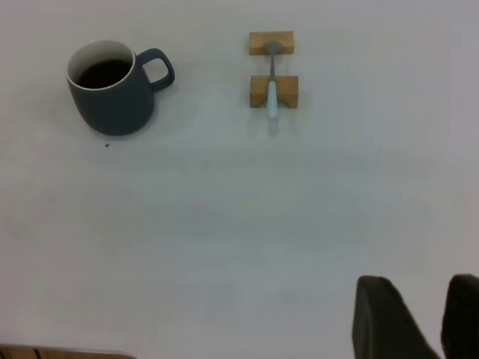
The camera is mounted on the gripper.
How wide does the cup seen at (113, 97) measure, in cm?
10.7
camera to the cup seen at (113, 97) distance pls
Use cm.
52.5
